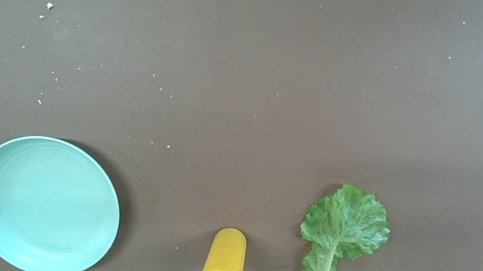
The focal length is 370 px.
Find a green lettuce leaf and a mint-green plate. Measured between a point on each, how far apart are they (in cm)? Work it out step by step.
Green lettuce leaf: pixel (345, 225), depth ≈ 51.4 cm
Mint-green plate: pixel (45, 209), depth ≈ 51.7 cm
Difference across the image ≈ 42.5 cm
Depth difference = 51.7 - 51.4 = 0.3 cm
Total distance = √(difference across the image² + depth difference²) = √(42.5² + 0.3²) = 42.5 cm
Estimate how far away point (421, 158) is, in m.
0.52
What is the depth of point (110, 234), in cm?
51.0
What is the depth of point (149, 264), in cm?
54.3
